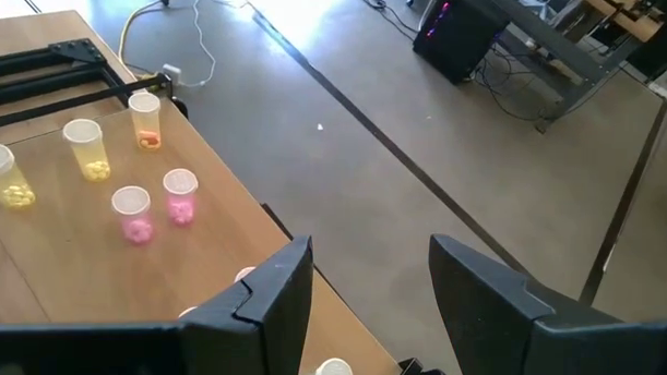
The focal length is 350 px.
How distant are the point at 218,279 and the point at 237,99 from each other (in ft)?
5.227

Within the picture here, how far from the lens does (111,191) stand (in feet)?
1.122

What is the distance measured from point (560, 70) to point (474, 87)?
0.727 meters

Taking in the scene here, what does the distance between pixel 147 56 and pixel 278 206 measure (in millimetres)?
1026

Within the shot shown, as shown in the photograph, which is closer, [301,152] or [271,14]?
[301,152]

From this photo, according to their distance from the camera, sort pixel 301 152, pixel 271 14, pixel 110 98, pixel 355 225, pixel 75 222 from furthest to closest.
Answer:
pixel 271 14 > pixel 301 152 > pixel 355 225 > pixel 110 98 > pixel 75 222

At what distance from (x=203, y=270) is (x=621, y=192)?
3.111 metres

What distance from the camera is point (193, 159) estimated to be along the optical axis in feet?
1.280

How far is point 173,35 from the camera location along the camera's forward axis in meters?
1.895

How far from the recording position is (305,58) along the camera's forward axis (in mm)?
2146

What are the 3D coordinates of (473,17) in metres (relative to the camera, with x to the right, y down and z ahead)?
(0.918, -1.115, 2.284)

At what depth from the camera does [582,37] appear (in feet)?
7.956

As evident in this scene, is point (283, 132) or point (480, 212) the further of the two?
point (480, 212)

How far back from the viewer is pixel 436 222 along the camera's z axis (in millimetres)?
1762

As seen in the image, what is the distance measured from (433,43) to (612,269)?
186.1cm

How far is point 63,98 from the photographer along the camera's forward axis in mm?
551

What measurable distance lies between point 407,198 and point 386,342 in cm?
71.6

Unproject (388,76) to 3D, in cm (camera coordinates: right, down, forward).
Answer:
(36.1, -72.9, 231.9)

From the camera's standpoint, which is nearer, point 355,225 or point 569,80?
point 355,225

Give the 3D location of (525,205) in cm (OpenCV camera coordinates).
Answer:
(114.7, 10.7, 207.1)

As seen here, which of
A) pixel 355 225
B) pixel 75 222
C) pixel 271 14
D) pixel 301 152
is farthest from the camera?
pixel 271 14

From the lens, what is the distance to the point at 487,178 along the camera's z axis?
2.092 metres

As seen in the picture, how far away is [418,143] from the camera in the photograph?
6.729ft
